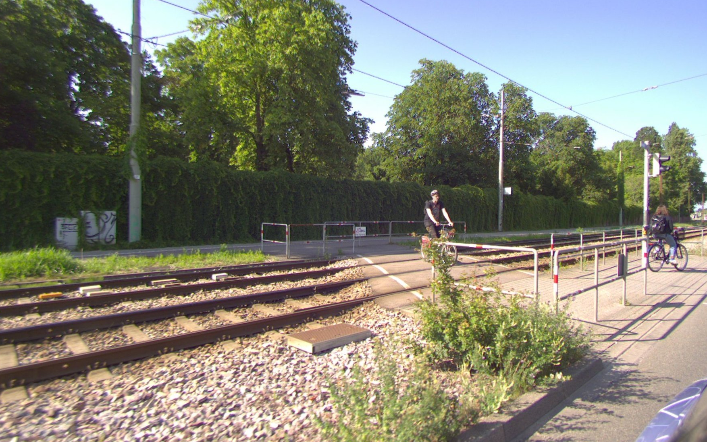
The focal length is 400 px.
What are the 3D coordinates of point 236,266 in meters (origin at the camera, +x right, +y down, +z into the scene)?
(-3.14, 1.16, 10.70)

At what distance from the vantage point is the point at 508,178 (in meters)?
35.1

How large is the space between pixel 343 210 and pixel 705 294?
47.4ft

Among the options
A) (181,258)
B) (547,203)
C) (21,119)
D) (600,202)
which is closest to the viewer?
(181,258)

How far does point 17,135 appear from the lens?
1277 cm

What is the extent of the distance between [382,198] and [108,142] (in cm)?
1469

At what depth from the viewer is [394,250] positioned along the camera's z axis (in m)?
15.3

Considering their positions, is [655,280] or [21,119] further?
[21,119]

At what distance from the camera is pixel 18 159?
11.6 meters

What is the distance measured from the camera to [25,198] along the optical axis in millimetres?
11735

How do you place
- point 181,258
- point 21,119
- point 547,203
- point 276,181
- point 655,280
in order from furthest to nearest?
point 547,203
point 276,181
point 21,119
point 181,258
point 655,280

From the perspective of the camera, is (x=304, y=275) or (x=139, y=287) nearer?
(x=139, y=287)

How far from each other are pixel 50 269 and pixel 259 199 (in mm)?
8993

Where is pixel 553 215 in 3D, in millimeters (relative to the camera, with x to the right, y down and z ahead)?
(19402, -549, 38902)

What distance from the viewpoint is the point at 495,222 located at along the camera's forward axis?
104 ft

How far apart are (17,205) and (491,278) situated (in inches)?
519

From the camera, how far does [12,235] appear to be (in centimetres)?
1163

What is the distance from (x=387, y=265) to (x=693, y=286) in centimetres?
659

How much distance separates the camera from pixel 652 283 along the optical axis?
8.67 m

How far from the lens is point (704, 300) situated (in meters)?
7.23

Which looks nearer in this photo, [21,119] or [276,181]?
[21,119]

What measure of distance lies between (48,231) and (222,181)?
5.75 metres

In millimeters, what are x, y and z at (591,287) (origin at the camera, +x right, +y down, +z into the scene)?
(4701, 1265, 7936)
